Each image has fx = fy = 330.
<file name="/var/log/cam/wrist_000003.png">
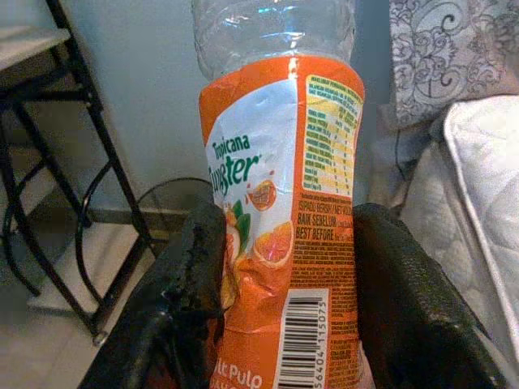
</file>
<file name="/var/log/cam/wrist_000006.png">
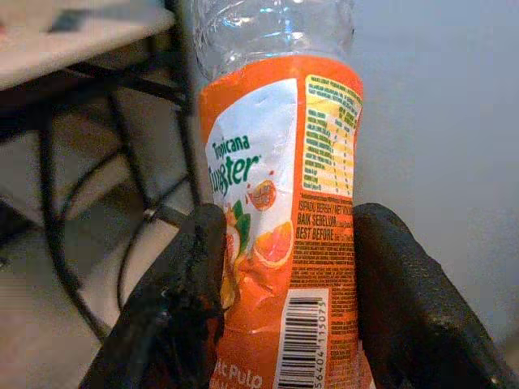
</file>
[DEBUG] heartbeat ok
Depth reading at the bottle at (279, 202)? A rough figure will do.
3 in

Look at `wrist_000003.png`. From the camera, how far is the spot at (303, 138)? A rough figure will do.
3 in

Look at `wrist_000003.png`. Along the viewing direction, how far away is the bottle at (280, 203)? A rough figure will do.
3 in

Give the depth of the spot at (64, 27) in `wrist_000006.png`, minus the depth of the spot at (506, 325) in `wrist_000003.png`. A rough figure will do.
5 in

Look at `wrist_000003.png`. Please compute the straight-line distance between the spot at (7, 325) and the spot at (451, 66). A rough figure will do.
48 in

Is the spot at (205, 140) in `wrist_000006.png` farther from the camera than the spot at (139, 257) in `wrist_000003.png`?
no

